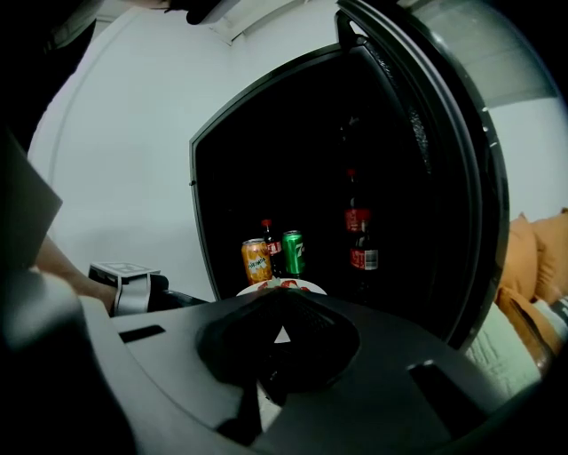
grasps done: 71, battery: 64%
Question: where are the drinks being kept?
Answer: they're inside a black fridge with its door open.

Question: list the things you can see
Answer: cans, bottles, a plate, a fridge, cushions, a gripper

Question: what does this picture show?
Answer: a gripper's view into an open, dark fridge with some drink cans and bottles inside.

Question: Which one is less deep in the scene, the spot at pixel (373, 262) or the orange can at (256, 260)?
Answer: the spot at pixel (373, 262)

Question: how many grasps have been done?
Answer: 71 grasps

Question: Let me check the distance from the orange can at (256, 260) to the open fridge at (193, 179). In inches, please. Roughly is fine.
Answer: 8 inches

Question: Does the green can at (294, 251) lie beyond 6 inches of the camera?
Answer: yes

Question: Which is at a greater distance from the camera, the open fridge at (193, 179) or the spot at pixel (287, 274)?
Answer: the spot at pixel (287, 274)

